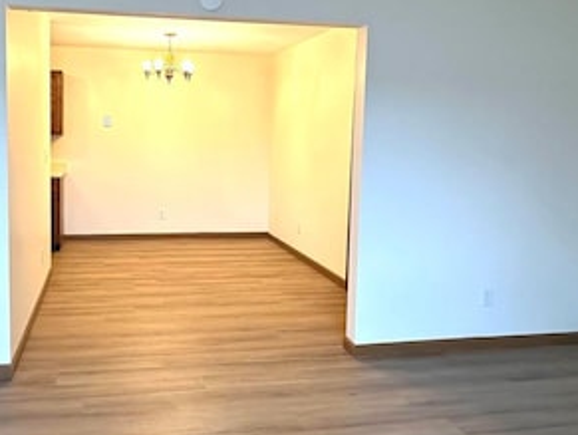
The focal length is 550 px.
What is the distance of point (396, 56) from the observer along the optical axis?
3557 millimetres

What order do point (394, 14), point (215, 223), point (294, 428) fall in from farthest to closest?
point (215, 223), point (394, 14), point (294, 428)

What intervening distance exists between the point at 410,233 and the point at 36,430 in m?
2.52

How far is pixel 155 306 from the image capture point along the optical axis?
452 centimetres

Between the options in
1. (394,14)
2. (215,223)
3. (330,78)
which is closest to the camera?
(394,14)

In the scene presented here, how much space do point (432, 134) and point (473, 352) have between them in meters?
1.52

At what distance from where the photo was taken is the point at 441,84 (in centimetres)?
371

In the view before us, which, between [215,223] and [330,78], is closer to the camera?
[330,78]

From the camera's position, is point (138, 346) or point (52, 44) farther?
point (52, 44)

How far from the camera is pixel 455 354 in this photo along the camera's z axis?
4038mm

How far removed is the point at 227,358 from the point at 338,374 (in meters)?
0.69

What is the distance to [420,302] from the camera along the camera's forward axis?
3941 millimetres

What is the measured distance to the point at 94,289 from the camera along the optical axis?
16.0 feet

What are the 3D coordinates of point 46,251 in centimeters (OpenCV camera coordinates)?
(-229, 32, 486)

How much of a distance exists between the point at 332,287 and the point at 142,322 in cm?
203

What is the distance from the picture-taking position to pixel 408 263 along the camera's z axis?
385cm

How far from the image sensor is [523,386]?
364 cm

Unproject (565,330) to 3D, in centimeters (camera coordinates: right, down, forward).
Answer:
(187, 77, 439)

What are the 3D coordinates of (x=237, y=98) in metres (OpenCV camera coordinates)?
(-0.76, -1.66, 7.46)

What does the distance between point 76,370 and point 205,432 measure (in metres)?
1.01

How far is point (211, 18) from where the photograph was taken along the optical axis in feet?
10.3

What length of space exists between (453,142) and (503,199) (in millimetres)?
552

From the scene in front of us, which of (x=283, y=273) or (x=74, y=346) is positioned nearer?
(x=74, y=346)
